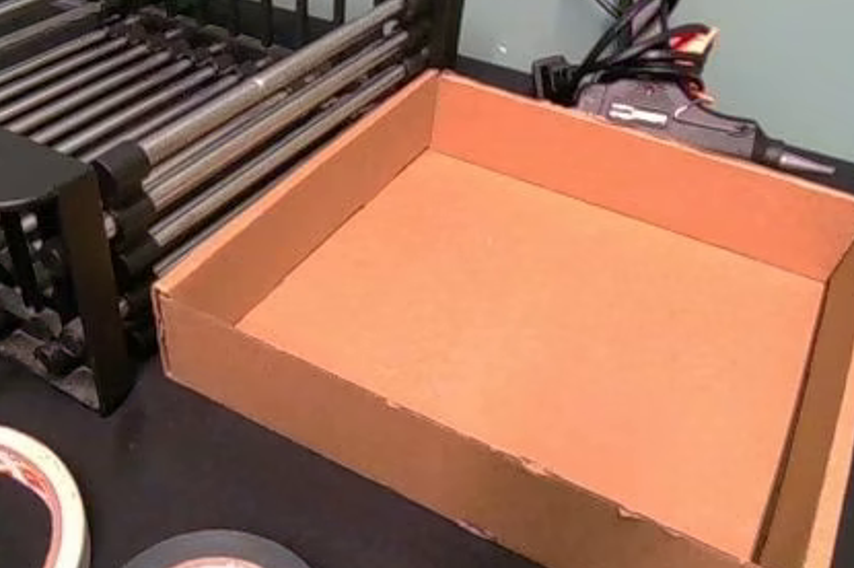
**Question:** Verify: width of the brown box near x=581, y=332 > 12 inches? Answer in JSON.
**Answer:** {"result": false}

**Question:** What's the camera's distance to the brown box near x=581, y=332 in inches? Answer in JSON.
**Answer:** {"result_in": 12.1}

